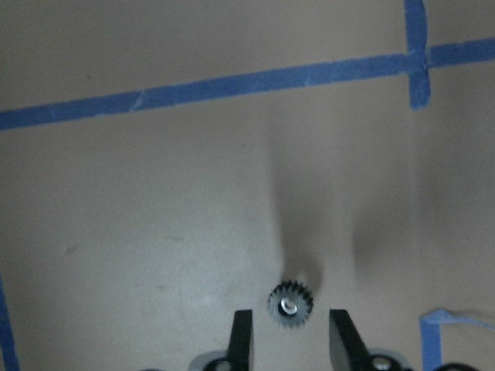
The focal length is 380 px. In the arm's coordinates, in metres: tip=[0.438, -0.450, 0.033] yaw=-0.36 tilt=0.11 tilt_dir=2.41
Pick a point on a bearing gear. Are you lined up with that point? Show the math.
Bearing gear: at (291, 304)
Spot straight below the gripper: (293, 304)
Error right in the picture ≈ -0.001 m
Error up in the picture ≈ 0.000 m
Picture right, in the arm's axes = (cos(yaw), sin(yaw)) = (cos(-0.36), sin(-0.36)) = (0.936, -0.352)
Picture up, in the arm's axes = (-sin(yaw), cos(yaw)) = (0.352, 0.936)
Move = error right × picture right + error up × picture up = -0.001 × (0.936, -0.352) + 0.000 × (0.352, 0.936) = (-0.001, 0.000) m
Goal = tip + move = (0.438, -0.450) + (-0.001, 0.000) = (0.437, -0.450) m
Distance to move = √((-0.001)² + 0.000²) = 0.001 m
Lined up (within 0.02 m)? 0.001 < 0.02, so yes
